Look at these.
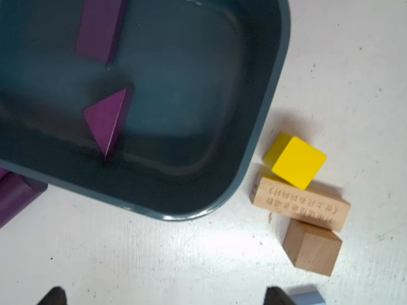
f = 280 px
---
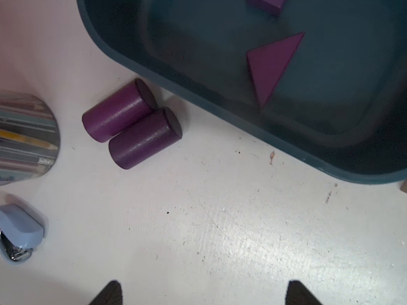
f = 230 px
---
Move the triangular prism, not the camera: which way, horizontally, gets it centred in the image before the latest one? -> Right.
